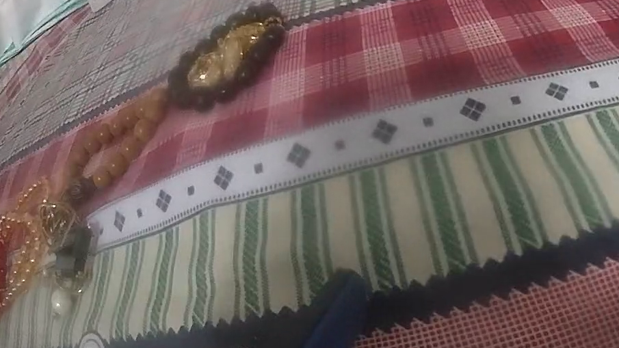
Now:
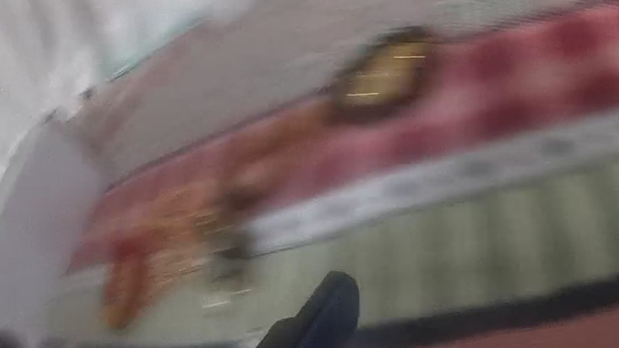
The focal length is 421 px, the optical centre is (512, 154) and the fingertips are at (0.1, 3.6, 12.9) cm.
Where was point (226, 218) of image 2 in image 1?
[70, 211]
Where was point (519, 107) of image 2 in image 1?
[360, 89]
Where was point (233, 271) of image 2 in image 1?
[73, 270]
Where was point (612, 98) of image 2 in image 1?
[459, 79]
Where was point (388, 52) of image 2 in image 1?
[236, 32]
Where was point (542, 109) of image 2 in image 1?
[382, 90]
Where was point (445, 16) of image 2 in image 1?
out of view
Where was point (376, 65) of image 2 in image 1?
[222, 46]
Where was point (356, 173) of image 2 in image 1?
[188, 160]
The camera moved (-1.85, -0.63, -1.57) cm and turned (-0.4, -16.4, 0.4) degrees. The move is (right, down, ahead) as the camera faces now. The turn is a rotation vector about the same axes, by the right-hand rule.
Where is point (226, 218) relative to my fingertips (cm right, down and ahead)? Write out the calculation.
In image 1: (70, 211)
Lens distortion: too large to triangulate
Depth by eye ≈ 19.1 cm
Right of the camera ≈ -15.8 cm
Down from the camera ≈ 3.5 cm
From the fingertips = (right, down, depth) - fingertips = (-15.8, 3.5, 19.1) - (0.1, 3.6, 12.9) = (-15.9, -0.1, 6.2) cm
Between the fingers? no
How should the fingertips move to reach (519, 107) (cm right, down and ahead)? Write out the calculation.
In image 1: (360, 89)
Lens distortion: too large to triangulate
Depth by eye ≈ 18.9 cm
Right of the camera = (x - centre x) * depth / focal length = (519 - 512) * 18.9 / 421 = 0.3 cm
Down from the camera = (y - centre y) * depth / focal length = (107 - 154) * 18.9 / 421 = -2.1 cm
From the fingertips = (right, down, depth) - fingertips = (0.3, -2.1, 18.9) - (0.1, 3.6, 12.9) = (0.2, -5.7, 6.0) cm
Between the fingers? no
